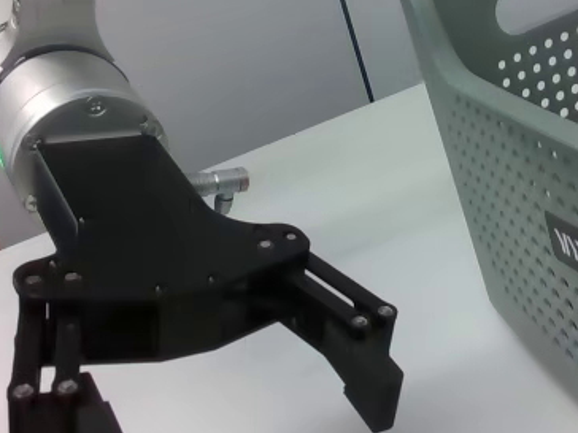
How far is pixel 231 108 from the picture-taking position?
0.990m

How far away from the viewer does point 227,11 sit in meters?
0.953

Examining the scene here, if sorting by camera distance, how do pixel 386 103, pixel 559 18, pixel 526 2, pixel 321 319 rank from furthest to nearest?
pixel 526 2 → pixel 386 103 → pixel 559 18 → pixel 321 319

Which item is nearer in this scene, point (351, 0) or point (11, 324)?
point (11, 324)

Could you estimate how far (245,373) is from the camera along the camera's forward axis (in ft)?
1.743

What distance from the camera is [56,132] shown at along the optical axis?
39.1cm

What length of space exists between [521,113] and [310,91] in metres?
0.676

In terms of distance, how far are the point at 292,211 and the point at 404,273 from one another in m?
0.143

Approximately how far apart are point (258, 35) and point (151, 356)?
0.683 m

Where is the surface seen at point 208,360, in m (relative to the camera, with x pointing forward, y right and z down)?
(0.554, -0.045, 0.081)

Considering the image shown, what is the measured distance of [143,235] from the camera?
341 millimetres

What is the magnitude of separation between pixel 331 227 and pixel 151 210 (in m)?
0.303

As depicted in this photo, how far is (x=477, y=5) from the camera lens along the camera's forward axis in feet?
1.563

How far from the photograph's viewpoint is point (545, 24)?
492 mm

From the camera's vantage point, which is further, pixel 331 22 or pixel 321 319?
pixel 331 22

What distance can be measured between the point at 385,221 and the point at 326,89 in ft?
1.311

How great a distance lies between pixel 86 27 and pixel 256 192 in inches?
12.89

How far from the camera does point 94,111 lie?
396mm

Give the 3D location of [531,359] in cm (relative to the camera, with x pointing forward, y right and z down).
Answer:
(46.1, 11.6, 6.9)

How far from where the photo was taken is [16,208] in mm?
946

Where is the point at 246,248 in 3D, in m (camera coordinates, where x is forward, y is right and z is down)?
(0.341, -0.015, 0.011)

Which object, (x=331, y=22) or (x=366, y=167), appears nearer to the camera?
(x=366, y=167)

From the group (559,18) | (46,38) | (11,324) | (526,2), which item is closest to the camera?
(46,38)
